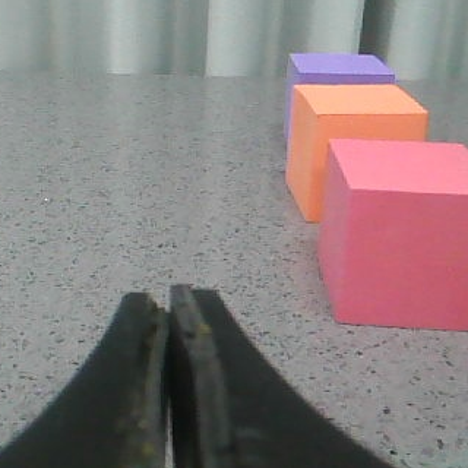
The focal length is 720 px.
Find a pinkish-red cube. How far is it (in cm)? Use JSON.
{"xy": [417, 214], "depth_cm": 27.7}
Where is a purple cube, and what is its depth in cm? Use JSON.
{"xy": [332, 69], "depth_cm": 46.9}
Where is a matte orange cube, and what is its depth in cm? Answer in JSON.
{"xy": [378, 111], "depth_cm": 37.3}
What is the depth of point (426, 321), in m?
0.29
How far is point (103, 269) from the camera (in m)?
0.34
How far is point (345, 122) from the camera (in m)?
0.37
